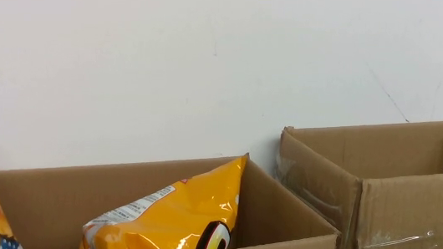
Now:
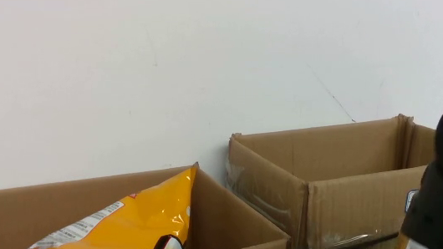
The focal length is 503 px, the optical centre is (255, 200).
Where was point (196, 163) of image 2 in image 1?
[247, 154]
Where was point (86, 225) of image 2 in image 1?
[139, 206]
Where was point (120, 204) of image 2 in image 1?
[172, 188]
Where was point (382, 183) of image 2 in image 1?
[438, 185]
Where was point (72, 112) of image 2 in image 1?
[132, 96]
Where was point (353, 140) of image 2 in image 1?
[406, 140]
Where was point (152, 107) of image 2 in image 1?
[208, 95]
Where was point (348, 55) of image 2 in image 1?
[407, 53]
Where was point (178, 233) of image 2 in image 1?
[226, 220]
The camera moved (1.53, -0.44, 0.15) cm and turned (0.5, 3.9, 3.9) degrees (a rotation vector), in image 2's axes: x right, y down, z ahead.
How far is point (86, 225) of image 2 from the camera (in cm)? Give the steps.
Match in image 1: (139, 206)
Lens distortion: small
Corrected for the turn = (139, 206) rotated by (-0.5, -3.9, -3.9) degrees = (103, 220)
Parallax in x = 103 − 86 = 17 px
Pixels from centre = 103 − 255 = -152 px
Depth = (focal length × move right − pixels from centre × move ahead) / parallax = (503 × 1.53 − (-152) × 0.15) / 17 = (769.59 − (-22.8)) / 17 = 792.39 / 17 = 46.6 cm
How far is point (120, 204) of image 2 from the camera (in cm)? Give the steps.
Match in image 1: (172, 188)
Lens distortion: small
Corrected for the turn = (172, 188) rotated by (-0.5, -3.9, -3.9) degrees = (136, 199)
Parallax in x = 136 − 120 = 16 px
Pixels from centre = 136 − 255 = -119 px
Depth = (focal length × move right − pixels from centre × move ahead) / parallax = (503 × 1.53 − (-119) × 0.15) / 16 = (769.59 − (-17.85)) / 16 = 787.44 / 16 = 49.2 cm
